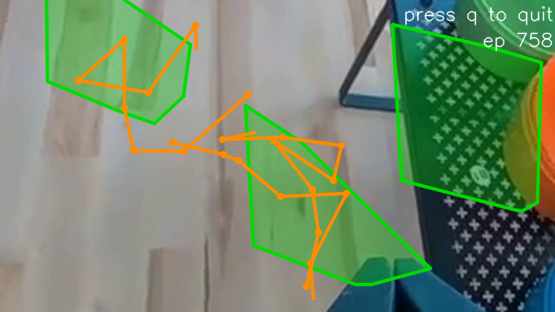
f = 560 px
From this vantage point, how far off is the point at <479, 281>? Looks like 33.9 centimetres.
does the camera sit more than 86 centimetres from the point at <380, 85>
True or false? false
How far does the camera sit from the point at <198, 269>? Somewhere near 46.4 centimetres.
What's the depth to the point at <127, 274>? Its depth is about 45.2 centimetres.
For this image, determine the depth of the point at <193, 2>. Approximately 59.6 centimetres.
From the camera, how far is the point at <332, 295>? It's about 47.6 centimetres away.
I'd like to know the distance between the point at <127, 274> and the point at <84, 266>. I'd say 3.2 centimetres.
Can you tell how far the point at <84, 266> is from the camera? It's roughly 44.8 centimetres from the lens.
